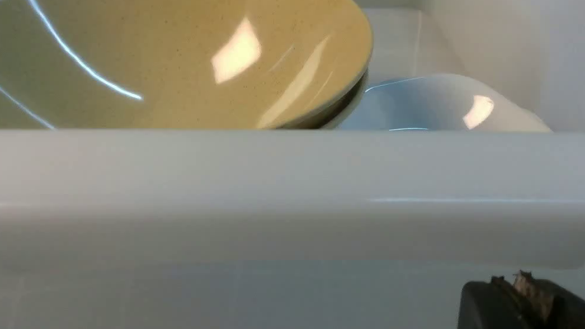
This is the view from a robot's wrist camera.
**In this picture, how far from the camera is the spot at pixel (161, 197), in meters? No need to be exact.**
That's 0.14 meters.

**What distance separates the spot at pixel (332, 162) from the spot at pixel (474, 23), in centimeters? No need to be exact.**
Roughly 39 centimeters.

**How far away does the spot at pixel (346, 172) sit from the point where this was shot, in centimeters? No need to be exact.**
Approximately 15 centimeters.

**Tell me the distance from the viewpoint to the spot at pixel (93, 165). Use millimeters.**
Roughly 144 millimeters.

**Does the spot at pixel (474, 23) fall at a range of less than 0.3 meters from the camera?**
no

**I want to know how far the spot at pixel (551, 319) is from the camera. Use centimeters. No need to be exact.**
About 10 centimeters.

